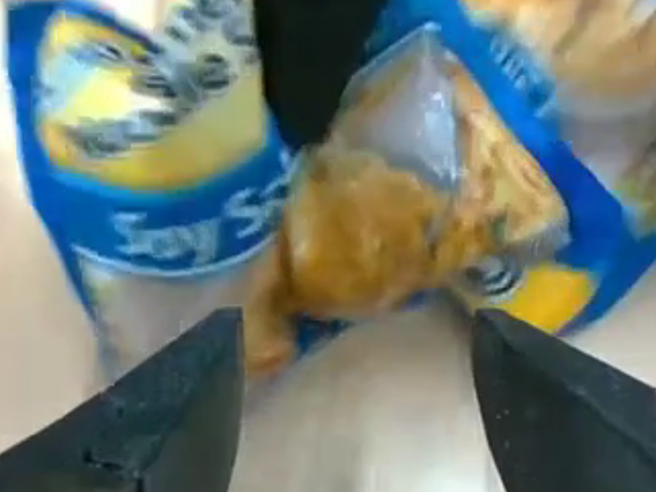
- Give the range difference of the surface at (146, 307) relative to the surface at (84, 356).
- approximately -2.4 inches
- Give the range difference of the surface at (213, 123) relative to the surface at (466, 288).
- approximately -2.6 inches
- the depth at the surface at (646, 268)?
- approximately 7.9 inches
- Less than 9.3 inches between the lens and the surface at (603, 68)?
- yes
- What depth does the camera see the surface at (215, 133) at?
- approximately 5.0 inches
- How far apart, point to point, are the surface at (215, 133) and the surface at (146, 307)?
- approximately 1.6 inches
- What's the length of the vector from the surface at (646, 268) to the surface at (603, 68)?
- approximately 2.4 inches
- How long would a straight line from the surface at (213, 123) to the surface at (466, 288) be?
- approximately 3.9 inches
